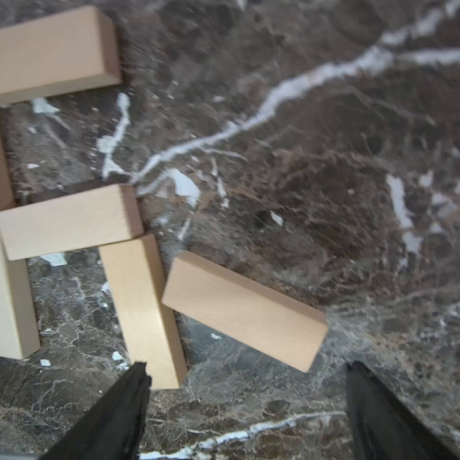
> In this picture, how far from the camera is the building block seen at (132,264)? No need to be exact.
Approximately 15 centimetres.
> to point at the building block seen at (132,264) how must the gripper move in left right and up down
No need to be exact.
That's 7 centimetres to the left and 1 centimetre up.
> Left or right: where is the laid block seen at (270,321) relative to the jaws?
I'm going with right.
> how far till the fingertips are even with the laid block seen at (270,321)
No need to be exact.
I'd say 4 centimetres.
